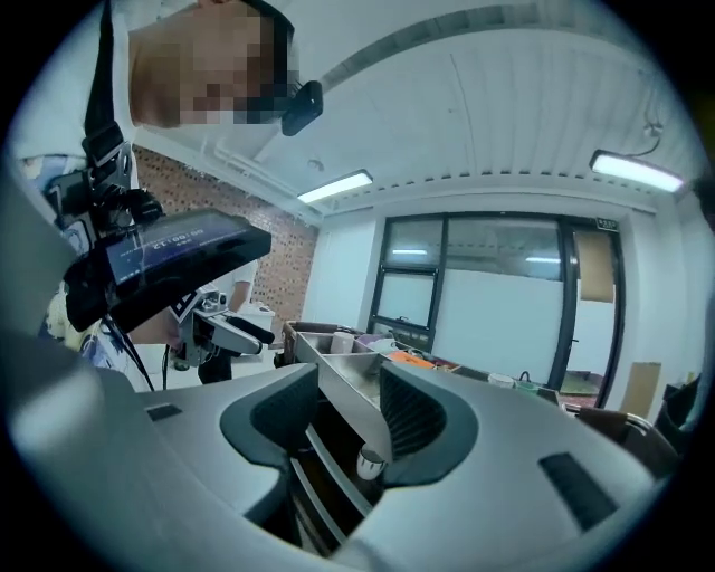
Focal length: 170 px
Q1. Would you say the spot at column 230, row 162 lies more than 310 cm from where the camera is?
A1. No

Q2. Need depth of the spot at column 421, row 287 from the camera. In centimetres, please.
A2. 234.0 cm

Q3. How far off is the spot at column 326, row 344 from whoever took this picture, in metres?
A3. 0.674 m

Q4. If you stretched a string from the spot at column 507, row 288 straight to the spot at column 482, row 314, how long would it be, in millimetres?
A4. 463 mm

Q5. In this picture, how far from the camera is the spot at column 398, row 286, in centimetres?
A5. 256.6 cm

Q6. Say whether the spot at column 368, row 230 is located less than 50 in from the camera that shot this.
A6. No

